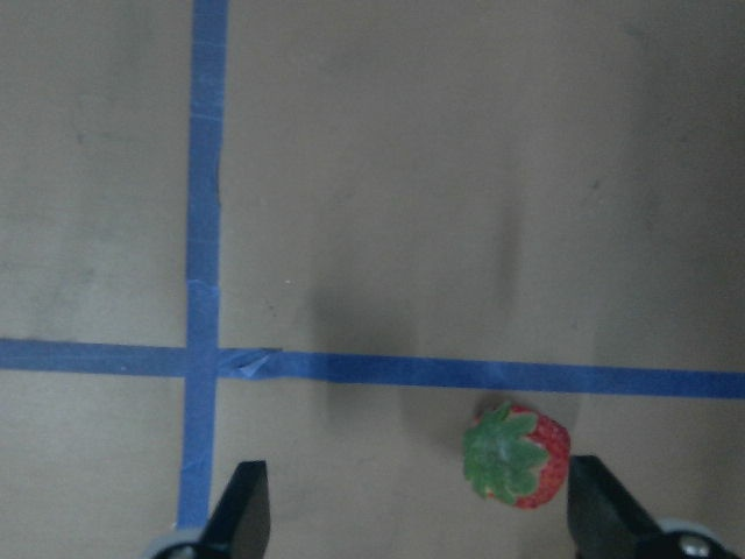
<question>For alignment with the strawberry, how should the TCP move across and up or down in its own frame (millimetres)? No need to be exact.</question>
<answer>Go 30 millimetres to the right and 9 millimetres up.</answer>
<question>How far does the camera sit from the strawberry (millimetres)? No need to be exact.</question>
<answer>Roughly 160 millimetres from the viewpoint.</answer>
